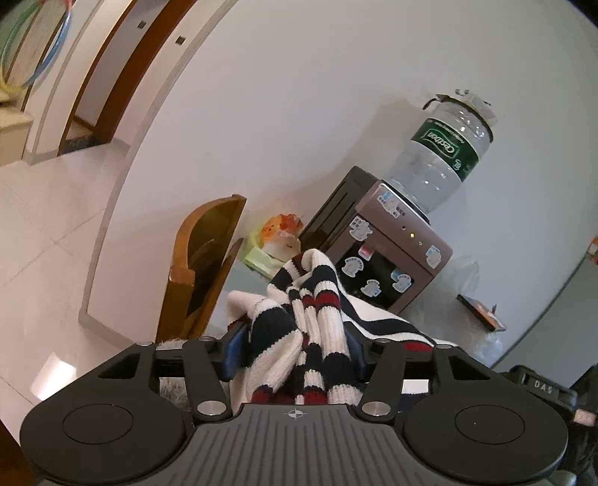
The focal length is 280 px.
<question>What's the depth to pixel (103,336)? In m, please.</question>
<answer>0.959 m</answer>
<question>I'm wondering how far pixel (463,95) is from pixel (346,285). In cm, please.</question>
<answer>54.7 cm</answer>
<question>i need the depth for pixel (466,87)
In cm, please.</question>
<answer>59.7 cm</answer>
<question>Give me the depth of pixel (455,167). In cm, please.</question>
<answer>53.3 cm</answer>
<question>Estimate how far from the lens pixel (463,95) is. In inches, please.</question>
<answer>19.4 in</answer>
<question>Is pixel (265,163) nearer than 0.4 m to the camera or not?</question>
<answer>nope</answer>
